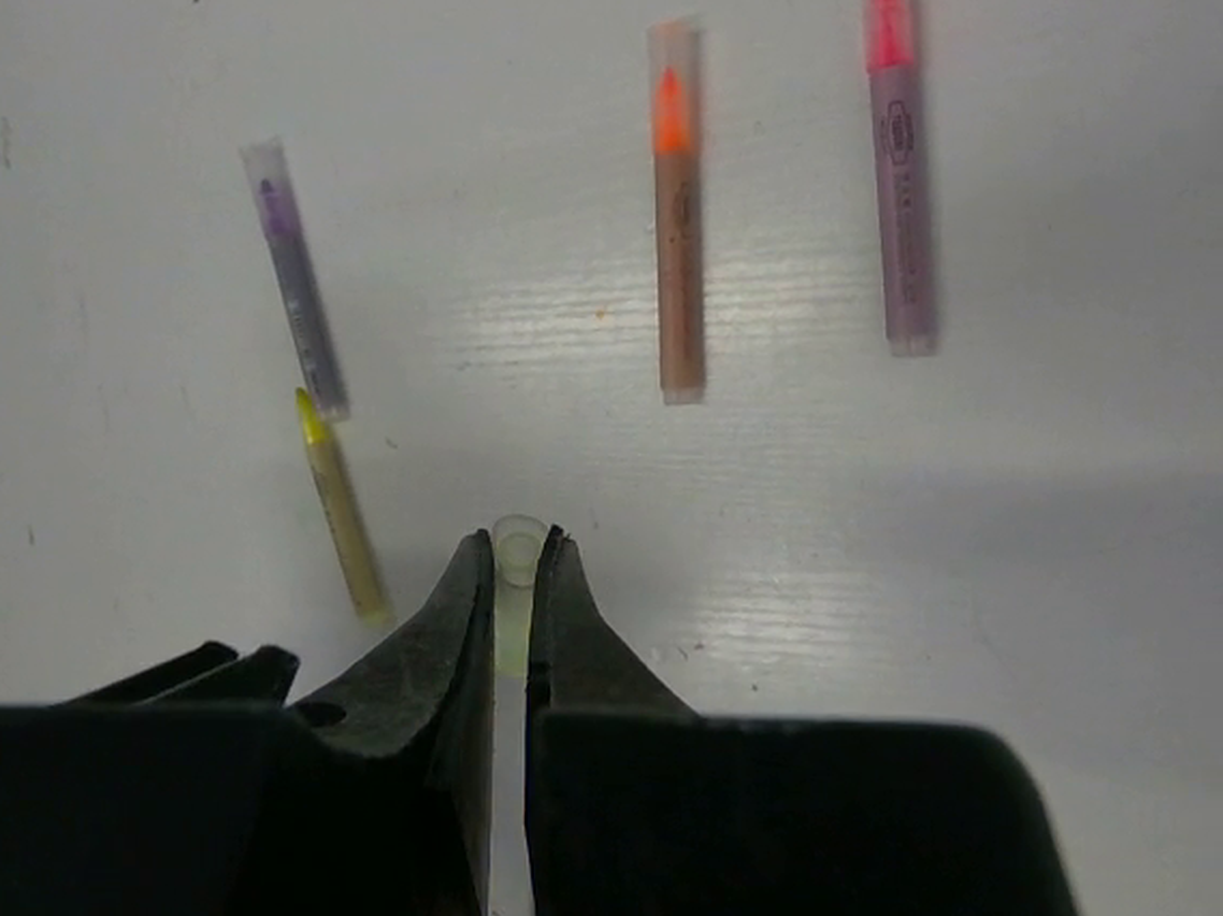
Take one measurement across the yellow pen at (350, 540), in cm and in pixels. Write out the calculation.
Real span ≈ 10.5 cm
Endpoints: (303, 390), (377, 624)
Span in the image = √((377 - 303)² + (624 - 390)²) = 245 px
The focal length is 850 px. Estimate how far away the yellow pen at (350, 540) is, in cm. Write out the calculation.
Depth = focal length × real span / span in the image = 850 × 10.5 / 245 = 36.4 cm
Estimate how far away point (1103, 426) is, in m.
0.227
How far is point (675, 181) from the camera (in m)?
0.271
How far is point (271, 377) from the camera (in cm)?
37.5
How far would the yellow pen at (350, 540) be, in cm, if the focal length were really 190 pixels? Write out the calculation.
Depth = focal length × real span / span in the image = 190 × 10.5 / 245 = 8.1 cm
